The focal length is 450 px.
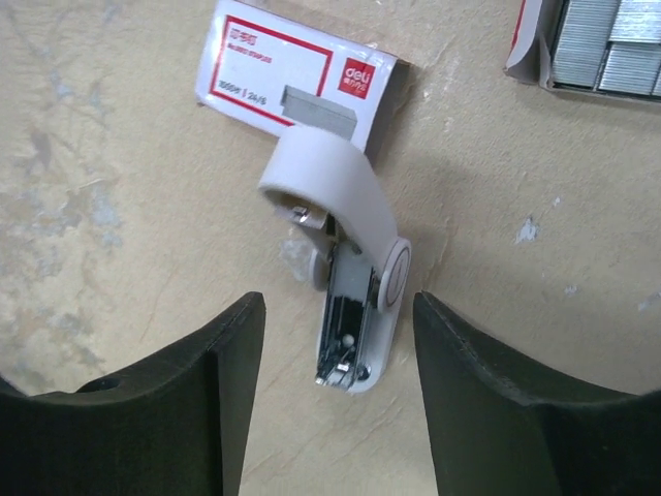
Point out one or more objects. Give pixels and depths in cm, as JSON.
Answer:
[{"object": "stapler", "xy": [351, 300], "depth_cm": 14.7}, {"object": "staples", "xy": [660, 47], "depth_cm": 11.0}]

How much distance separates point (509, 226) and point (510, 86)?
0.141 feet

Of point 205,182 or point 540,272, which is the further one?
point 205,182

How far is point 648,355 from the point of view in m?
0.132

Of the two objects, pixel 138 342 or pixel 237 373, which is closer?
pixel 237 373

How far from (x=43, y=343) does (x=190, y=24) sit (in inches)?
8.13

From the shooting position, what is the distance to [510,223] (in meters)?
0.142

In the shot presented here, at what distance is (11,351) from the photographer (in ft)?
0.940

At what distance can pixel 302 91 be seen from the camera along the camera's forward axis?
5.77 inches

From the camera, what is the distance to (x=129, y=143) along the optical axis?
0.205 m

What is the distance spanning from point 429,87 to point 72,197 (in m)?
0.185

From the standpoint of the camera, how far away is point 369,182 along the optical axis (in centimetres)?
10.5

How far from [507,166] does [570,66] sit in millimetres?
32

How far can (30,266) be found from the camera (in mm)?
258

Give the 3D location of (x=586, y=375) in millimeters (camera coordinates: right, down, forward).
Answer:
(83, 41, 141)

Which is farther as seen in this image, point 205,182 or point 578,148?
point 205,182

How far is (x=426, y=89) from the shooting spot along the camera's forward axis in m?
0.145

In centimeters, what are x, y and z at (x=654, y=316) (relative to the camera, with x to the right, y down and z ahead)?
(9.7, 2.1, 13.0)
